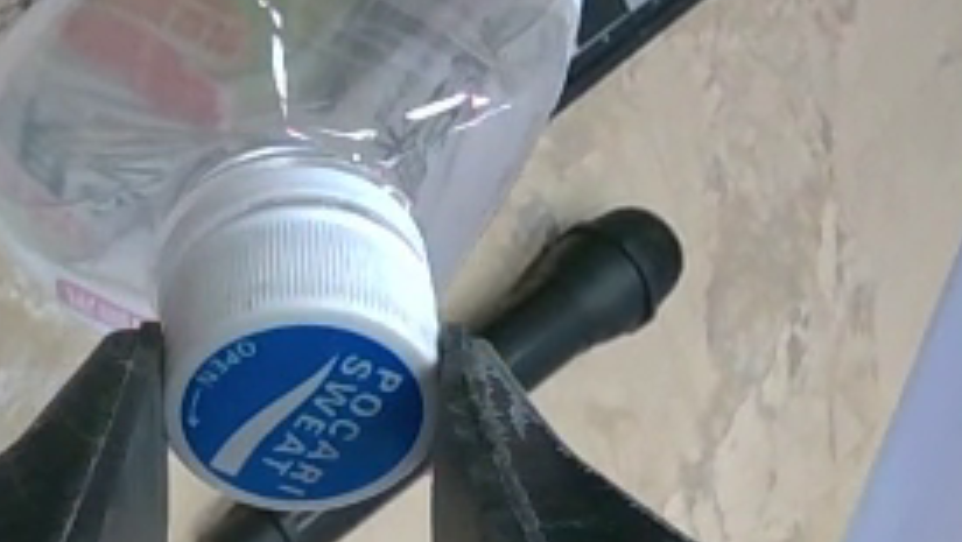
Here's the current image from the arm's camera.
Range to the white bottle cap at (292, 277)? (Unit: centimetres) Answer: 13.7 cm
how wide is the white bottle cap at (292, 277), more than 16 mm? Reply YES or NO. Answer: YES
